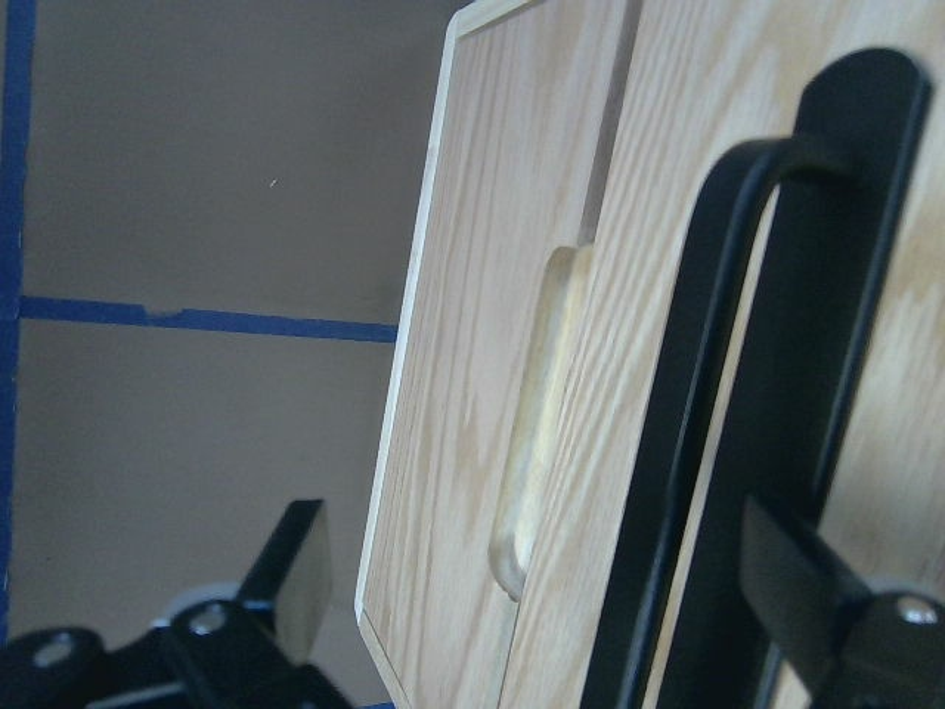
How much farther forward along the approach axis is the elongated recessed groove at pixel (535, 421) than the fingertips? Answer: Projected onto the approach axis, the distance from the fingertips to the elongated recessed groove at pixel (535, 421) comes to 8.8 centimeters.
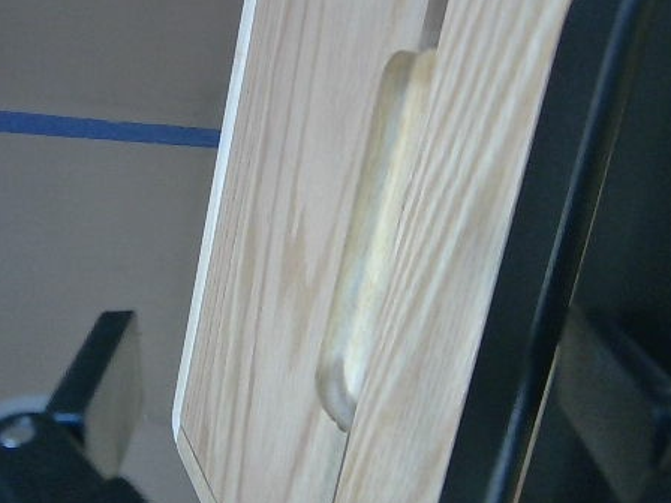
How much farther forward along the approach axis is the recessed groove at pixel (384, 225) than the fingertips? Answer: Projected onto the approach axis, the distance from the fingertips to the recessed groove at pixel (384, 225) comes to 6.7 centimeters.
